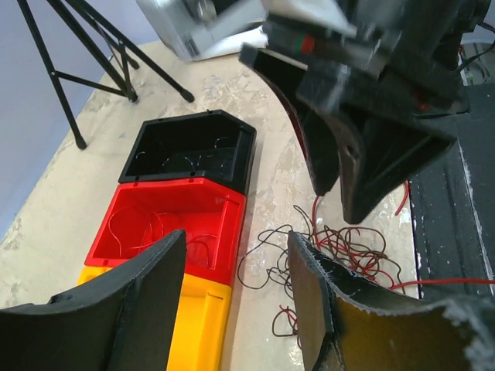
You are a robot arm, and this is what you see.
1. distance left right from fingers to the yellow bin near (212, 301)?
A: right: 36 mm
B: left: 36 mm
B
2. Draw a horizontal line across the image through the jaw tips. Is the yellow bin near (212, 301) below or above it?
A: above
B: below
B
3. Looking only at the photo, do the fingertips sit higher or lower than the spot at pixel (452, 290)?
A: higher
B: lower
A
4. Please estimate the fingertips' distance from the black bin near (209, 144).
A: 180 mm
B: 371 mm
B
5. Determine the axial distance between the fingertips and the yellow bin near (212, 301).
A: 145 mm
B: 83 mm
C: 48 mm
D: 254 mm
C
